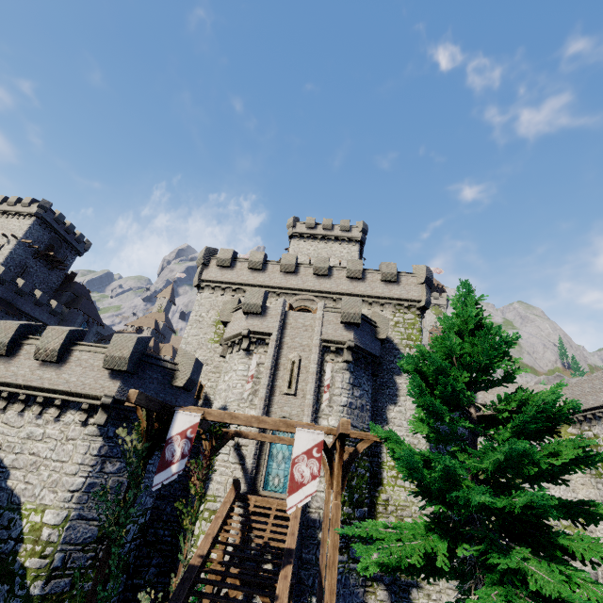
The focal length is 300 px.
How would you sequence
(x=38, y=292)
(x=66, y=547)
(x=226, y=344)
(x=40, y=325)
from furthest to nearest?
(x=38, y=292)
(x=226, y=344)
(x=40, y=325)
(x=66, y=547)

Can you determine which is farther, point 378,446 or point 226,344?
point 226,344

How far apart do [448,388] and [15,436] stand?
19592mm

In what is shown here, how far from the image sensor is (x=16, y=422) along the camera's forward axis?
15.1 meters

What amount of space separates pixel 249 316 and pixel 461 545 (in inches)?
686

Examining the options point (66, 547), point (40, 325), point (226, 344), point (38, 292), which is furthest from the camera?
point (38, 292)

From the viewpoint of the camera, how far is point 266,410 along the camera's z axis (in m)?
18.4

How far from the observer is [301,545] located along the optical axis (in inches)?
607

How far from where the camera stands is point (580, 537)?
5.39m

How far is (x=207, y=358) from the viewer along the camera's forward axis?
2412 centimetres

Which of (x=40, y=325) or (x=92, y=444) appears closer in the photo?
(x=92, y=444)

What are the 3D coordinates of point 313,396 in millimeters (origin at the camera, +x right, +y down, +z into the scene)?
(721, 5800, 18469)

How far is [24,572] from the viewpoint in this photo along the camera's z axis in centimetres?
1216

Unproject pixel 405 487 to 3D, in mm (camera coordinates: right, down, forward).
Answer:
(6663, 11910, 19297)

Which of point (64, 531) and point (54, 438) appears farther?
point (54, 438)

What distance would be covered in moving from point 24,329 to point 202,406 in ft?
38.1

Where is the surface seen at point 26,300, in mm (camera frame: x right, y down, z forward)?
(-38430, -198, 42188)

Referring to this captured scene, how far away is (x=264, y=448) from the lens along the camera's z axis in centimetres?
1762

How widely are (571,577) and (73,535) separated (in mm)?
17451

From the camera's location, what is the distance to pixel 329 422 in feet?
59.8

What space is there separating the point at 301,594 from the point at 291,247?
3605 cm

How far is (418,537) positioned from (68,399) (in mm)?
16709

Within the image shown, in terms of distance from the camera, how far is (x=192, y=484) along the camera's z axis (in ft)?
45.4
